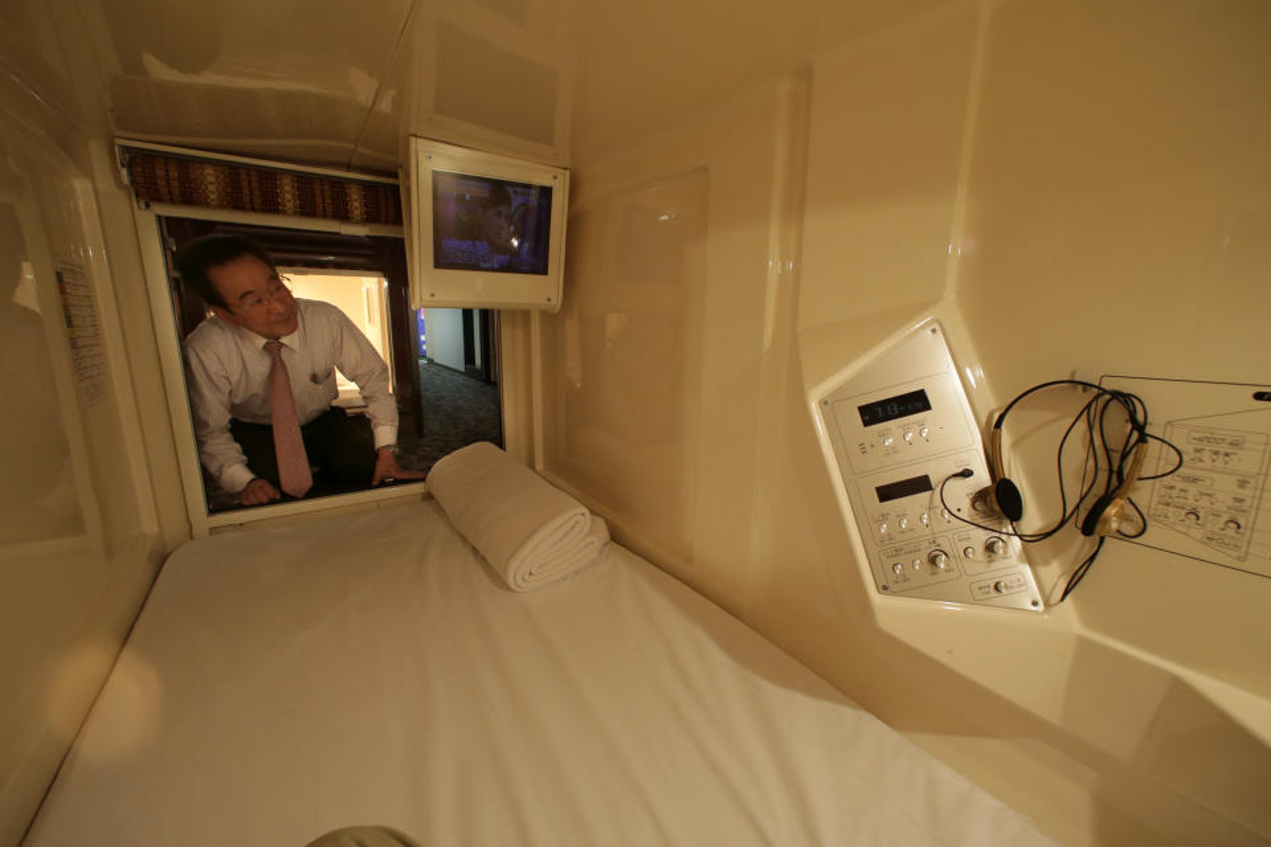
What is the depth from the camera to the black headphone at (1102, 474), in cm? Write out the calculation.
Edges: (988, 460), (1185, 460)
Physical span across the view ≈ 25.9 cm
Span in pixels = 1185 − 988 = 197 px
Focal length ≈ 470 px
Depth = focal length × physical span / span in pixels = 470 × 25.9 / 197 = 61.8 cm
